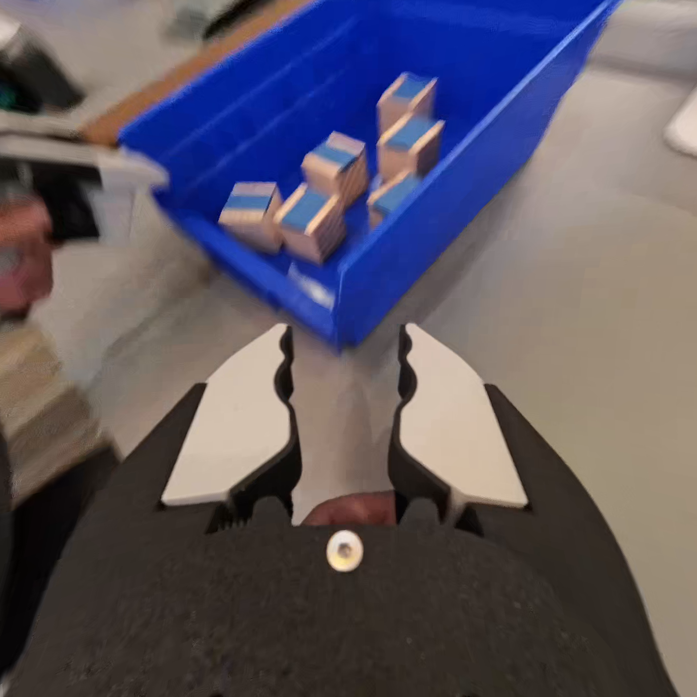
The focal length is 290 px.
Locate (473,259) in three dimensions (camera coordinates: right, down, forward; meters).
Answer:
(0.101, -0.072, 0.236)

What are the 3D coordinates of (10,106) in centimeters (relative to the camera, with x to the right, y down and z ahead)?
(-45.0, -32.3, 39.0)

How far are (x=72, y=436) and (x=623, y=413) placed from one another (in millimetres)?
1473

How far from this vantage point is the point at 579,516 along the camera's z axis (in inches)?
2.29

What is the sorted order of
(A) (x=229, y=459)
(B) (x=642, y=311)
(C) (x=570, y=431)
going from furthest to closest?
(B) (x=642, y=311), (C) (x=570, y=431), (A) (x=229, y=459)

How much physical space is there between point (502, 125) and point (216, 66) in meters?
0.211

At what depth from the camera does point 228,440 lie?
0.239ft

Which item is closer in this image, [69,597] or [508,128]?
[69,597]

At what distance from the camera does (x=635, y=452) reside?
0.166 m

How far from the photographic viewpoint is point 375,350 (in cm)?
21.6

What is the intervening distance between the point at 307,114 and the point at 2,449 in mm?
378

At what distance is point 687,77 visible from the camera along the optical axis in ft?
0.939

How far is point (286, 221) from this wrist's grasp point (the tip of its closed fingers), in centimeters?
13.1

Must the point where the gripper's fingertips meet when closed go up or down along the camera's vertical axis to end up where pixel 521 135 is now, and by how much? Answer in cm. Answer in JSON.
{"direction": "up", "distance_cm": 13.9}

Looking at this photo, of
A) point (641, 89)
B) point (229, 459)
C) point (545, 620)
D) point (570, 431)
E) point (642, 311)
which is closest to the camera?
point (545, 620)

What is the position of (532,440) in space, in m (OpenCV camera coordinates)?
(0.046, 0.023, 0.073)

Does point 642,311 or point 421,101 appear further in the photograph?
point 421,101

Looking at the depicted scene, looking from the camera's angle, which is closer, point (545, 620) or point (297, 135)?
point (545, 620)

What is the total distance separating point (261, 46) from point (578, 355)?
0.330m

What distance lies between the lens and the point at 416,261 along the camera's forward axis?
0.645 ft

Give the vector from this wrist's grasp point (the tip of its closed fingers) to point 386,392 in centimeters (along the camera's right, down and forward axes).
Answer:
(2.7, 4.0, 5.8)

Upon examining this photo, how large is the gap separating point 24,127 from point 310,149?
219 mm

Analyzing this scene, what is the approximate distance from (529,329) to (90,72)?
27.87 inches

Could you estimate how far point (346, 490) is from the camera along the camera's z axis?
0.181 meters

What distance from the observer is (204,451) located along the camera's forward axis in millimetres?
70

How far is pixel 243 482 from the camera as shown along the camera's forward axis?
0.207 ft

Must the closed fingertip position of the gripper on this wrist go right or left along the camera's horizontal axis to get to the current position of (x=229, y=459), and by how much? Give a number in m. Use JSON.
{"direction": "left", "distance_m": 0.027}
